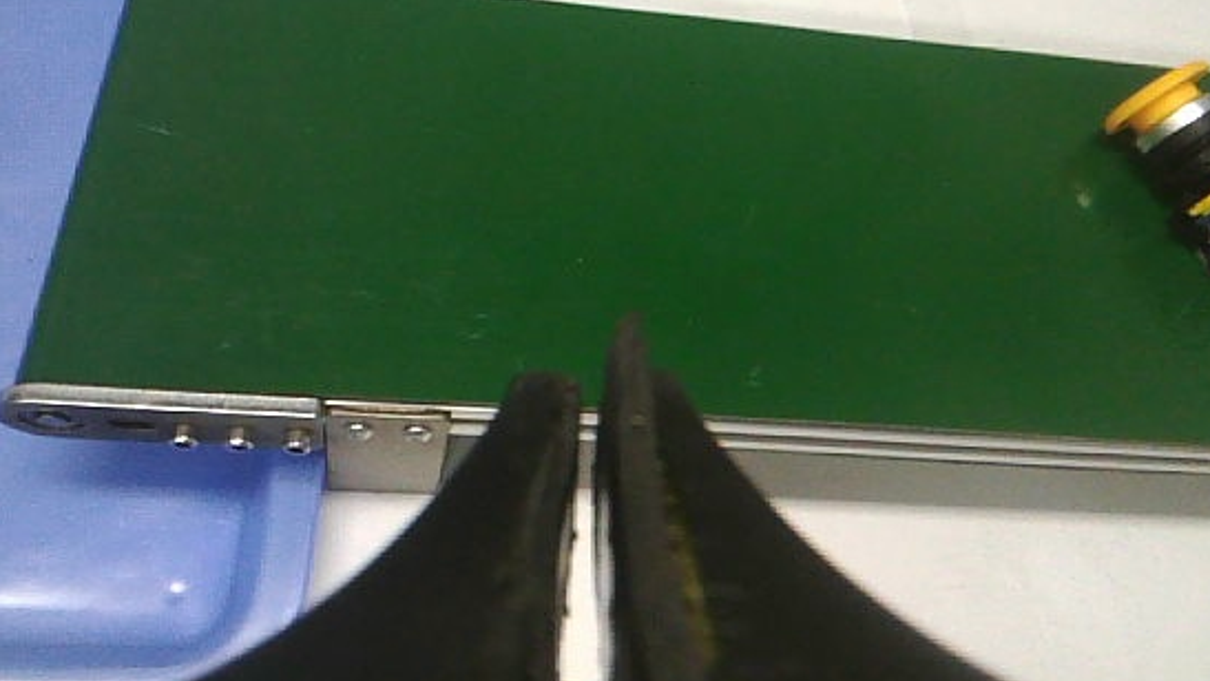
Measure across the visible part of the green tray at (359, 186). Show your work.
Real size ≈ 34.1 cm
Opposite edges: (81, 166), (1168, 230)
Size in the image = √((1168 - 81)² + (230 - 166)²) = 1089 px
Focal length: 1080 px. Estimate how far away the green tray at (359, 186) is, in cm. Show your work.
Depth = focal length · real size / size in the image = 1080 · 34.1 / 1089 = 33.8 cm
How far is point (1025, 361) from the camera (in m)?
0.329
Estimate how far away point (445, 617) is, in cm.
6.8
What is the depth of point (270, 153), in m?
0.323
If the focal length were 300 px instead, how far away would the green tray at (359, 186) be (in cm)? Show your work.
Depth = focal length · real size / size in the image = 300 · 34.1 / 1089 = 9.4 cm
